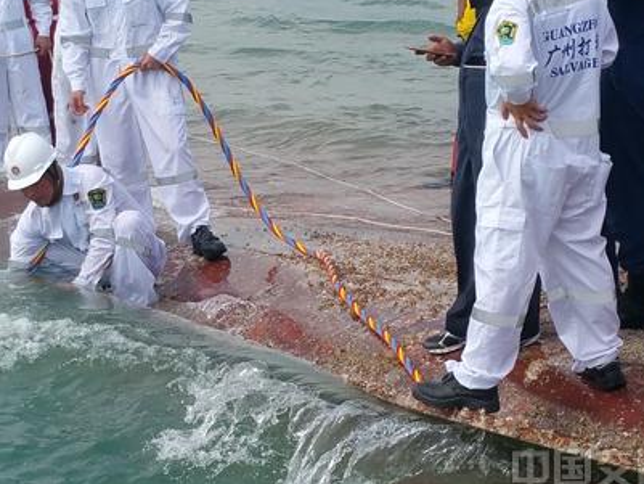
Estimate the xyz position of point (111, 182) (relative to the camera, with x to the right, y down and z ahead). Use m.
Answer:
(-1.21, -0.34, 7.30)

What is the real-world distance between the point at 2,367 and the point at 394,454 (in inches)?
86.9

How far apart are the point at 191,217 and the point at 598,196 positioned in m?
3.29

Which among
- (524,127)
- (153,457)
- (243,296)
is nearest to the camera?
(524,127)

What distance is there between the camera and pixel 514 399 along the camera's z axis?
18.3ft

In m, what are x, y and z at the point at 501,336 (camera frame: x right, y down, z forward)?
(0.72, 0.38, 5.10)

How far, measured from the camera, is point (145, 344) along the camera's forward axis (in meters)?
6.69

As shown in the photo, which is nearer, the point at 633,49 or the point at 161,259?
the point at 633,49

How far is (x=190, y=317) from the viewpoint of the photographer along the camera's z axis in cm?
712

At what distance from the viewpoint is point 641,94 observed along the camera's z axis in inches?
218

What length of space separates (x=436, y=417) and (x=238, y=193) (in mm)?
4866

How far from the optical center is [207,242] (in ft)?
25.1

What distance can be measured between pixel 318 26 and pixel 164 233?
12.0 metres

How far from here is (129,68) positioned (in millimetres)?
7568

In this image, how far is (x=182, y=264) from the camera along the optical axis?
7.73 metres

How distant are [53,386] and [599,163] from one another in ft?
9.64

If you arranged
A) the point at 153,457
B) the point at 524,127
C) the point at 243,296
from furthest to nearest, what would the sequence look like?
the point at 243,296 → the point at 153,457 → the point at 524,127

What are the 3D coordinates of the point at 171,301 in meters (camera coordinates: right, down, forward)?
(-0.87, 0.34, 7.34)

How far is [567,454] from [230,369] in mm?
1829

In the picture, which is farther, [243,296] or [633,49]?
[243,296]

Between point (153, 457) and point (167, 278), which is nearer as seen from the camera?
point (153, 457)

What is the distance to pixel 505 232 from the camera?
4.97 metres

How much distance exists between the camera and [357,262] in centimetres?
749
